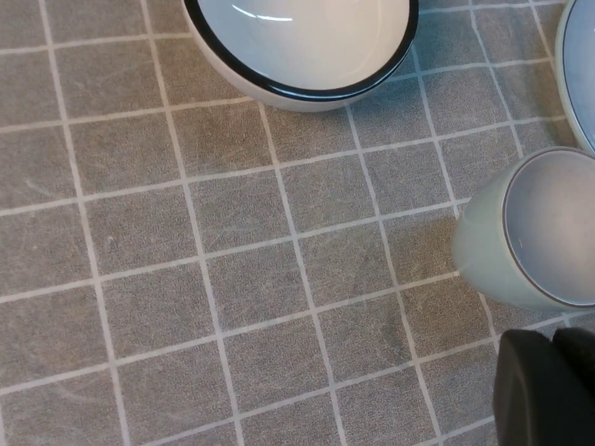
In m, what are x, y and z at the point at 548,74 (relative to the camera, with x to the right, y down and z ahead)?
(0.160, -0.095, 0.351)

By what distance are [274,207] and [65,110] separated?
111 mm

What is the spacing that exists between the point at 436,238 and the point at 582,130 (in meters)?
0.112

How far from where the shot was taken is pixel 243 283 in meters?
0.280

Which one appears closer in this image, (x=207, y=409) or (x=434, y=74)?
(x=207, y=409)

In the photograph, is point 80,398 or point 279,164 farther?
point 279,164

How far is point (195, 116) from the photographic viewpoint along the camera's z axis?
0.294 metres

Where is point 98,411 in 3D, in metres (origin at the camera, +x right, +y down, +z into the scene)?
(-0.088, 0.084, 0.253)

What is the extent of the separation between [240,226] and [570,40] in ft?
0.774

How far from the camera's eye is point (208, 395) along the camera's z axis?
0.265 meters

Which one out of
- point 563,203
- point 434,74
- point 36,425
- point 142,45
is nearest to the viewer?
point 36,425

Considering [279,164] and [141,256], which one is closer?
[141,256]

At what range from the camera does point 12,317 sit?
0.835ft

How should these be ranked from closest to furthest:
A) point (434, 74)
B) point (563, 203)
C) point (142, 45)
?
point (563, 203) < point (142, 45) < point (434, 74)

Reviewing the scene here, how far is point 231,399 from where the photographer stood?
266 mm

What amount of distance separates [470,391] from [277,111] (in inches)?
7.15

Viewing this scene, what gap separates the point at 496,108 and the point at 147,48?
20.3cm

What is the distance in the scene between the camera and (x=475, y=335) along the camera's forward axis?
30.1 centimetres

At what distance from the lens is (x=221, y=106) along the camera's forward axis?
29.8cm

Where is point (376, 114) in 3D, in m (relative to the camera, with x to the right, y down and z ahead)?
(0.045, -0.062, 0.317)

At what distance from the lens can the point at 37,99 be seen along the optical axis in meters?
0.278

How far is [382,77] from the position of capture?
265 millimetres

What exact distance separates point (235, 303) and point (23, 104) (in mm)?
138
